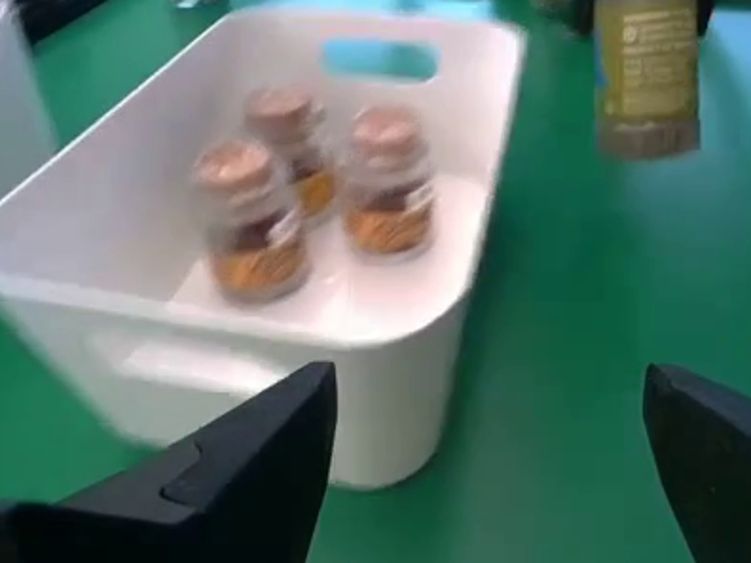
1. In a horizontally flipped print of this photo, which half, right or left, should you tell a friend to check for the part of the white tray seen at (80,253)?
right
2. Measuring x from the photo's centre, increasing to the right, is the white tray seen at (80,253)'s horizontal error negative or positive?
negative
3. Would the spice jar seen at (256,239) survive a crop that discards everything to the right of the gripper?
yes
